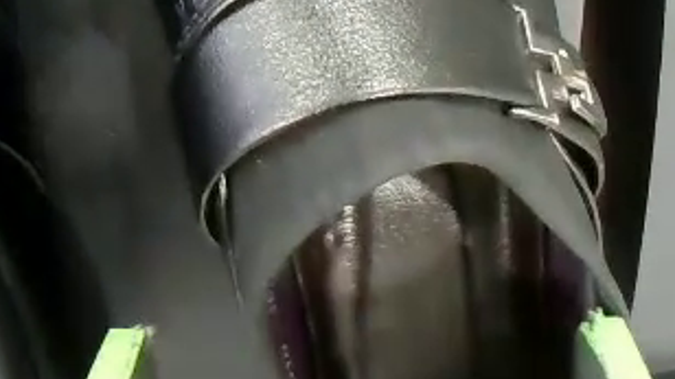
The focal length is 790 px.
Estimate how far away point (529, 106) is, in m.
0.126
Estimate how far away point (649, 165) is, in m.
0.228
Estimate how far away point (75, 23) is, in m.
0.194
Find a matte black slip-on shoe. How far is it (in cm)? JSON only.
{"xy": [389, 108], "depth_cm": 11.3}
